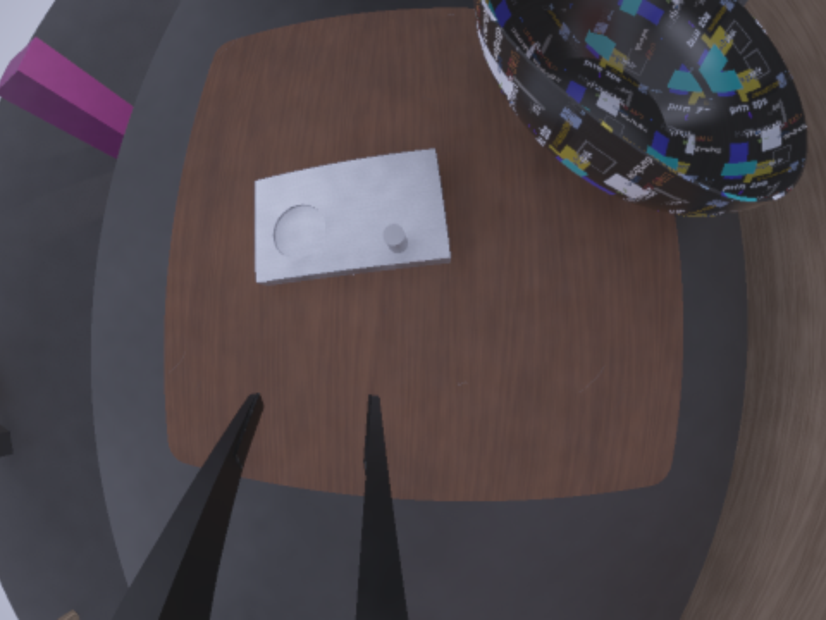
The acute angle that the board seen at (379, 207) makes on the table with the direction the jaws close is 4 degrees.
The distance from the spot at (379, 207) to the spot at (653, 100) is 9.9 inches.
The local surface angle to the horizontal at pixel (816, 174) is 90 degrees.
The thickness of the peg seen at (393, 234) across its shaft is 0.5 inches.
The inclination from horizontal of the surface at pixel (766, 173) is 78 degrees.
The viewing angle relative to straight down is 6 degrees.
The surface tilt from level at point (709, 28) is 75 degrees.
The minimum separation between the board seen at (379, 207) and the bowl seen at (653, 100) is 2.2 inches.
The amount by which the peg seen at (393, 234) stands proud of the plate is 0.8 inches.
